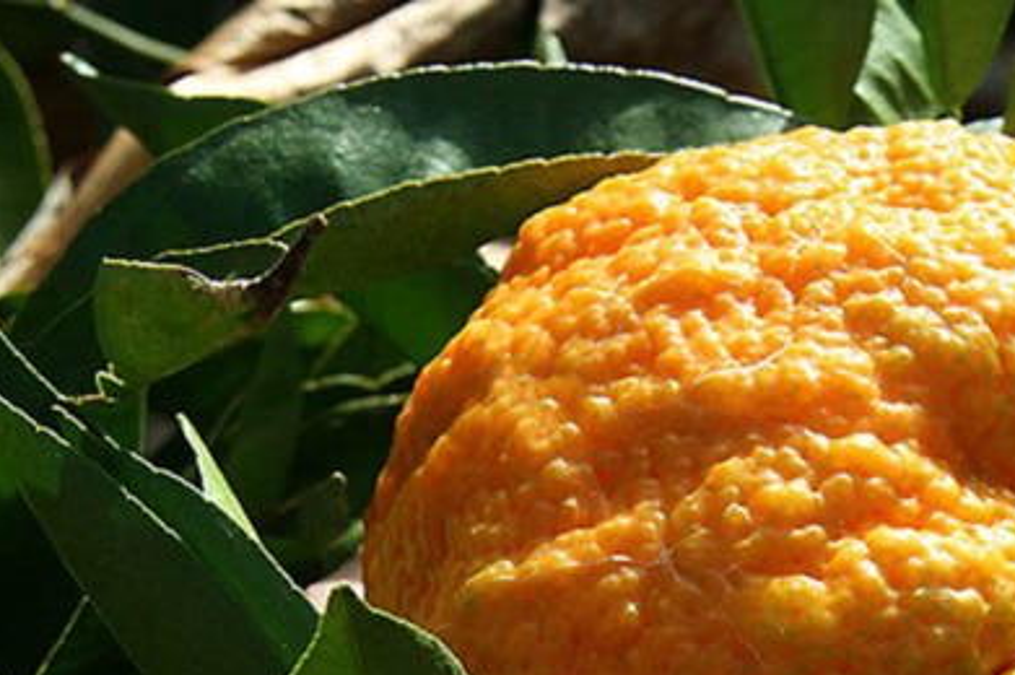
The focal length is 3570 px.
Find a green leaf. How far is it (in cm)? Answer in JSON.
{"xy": [382, 177], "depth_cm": 42.5}
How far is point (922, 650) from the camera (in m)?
0.38
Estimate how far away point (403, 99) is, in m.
0.43
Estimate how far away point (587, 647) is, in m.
0.38
